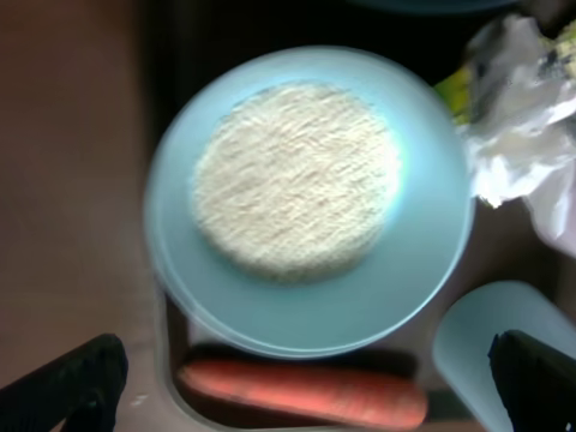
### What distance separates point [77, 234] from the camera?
188 millimeters.

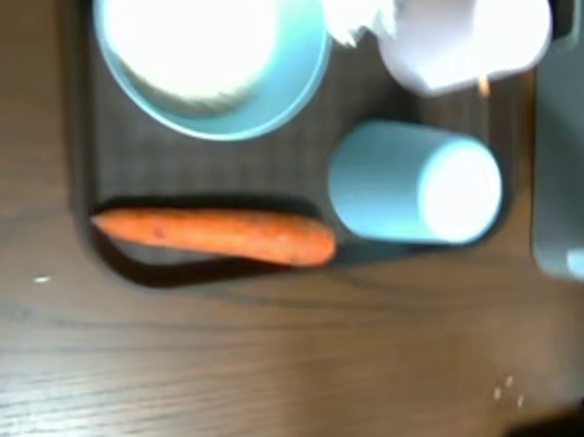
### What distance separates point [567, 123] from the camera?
443 millimeters.

